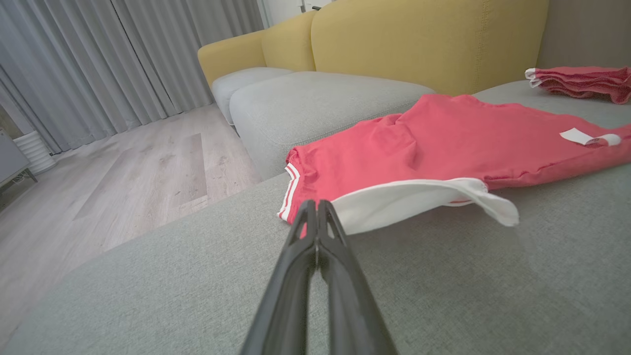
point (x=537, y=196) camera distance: 22.0cm.
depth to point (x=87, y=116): 276.6cm.
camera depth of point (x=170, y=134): 230.3cm.
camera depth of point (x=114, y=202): 130.4cm.
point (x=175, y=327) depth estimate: 19.3cm.
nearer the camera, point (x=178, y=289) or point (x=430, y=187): Point (x=430, y=187).
